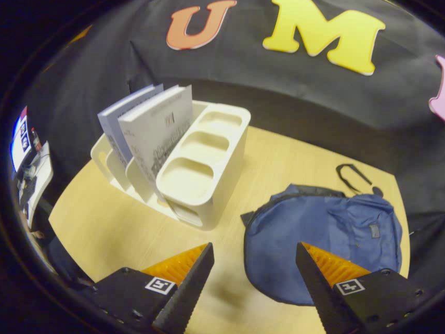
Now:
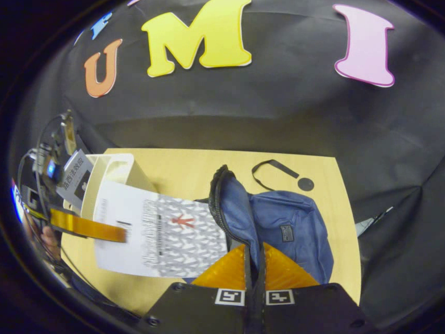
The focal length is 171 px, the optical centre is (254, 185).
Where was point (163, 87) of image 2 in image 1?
[275, 62]
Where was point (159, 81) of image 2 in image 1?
[272, 55]
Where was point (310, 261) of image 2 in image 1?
[390, 255]
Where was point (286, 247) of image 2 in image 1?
[374, 242]
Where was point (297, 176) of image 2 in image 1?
[371, 184]
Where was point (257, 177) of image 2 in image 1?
[343, 176]
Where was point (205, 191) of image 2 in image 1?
[294, 175]
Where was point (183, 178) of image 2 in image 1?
[268, 157]
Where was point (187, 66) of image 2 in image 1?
[313, 53]
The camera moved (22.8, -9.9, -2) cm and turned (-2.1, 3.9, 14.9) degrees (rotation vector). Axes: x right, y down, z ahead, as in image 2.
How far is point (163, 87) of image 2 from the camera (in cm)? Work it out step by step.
In image 1: (275, 62)
Lens distortion: too large to triangulate
Depth ~ 42.1 cm
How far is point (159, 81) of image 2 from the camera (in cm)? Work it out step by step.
In image 1: (272, 55)
Lens distortion: too large to triangulate
Depth ~ 40.4 cm
